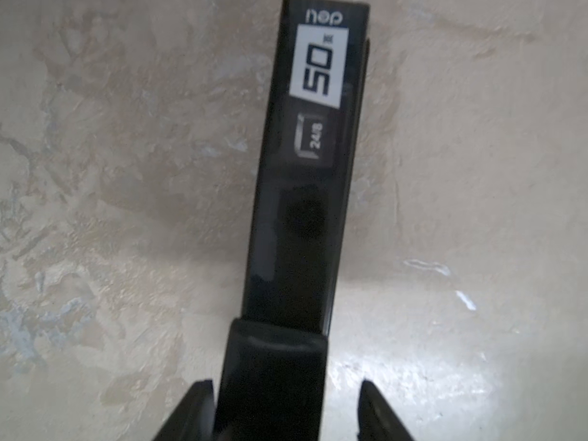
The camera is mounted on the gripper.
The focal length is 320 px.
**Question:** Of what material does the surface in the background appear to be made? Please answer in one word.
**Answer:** Stone

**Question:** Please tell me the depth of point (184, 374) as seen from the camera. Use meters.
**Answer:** 0.144 metres

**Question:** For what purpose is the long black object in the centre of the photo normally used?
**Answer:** It is normally used for fastening sheets of paper together with staples.

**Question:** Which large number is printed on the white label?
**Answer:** The number 50 is printed in large dark characters on the white label.

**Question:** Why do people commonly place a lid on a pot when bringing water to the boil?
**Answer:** A lid retains heat and steam, so the water boils more quickly.

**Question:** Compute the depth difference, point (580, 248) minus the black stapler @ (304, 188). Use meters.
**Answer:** 0.039 metres

